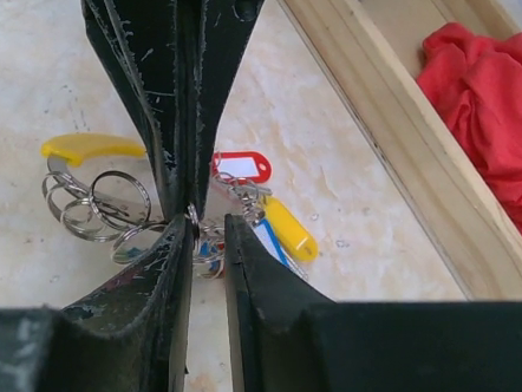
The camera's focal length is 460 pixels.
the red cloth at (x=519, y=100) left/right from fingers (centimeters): right by 21.9
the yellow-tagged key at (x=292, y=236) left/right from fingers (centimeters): right by 4.5
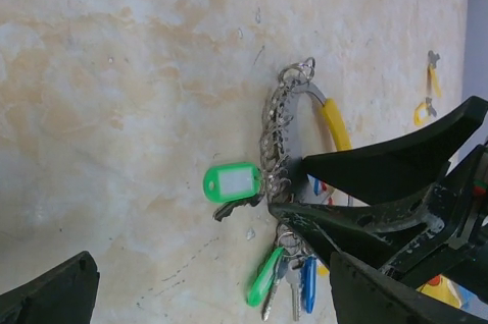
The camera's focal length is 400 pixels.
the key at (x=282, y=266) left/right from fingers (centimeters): right by 5.0
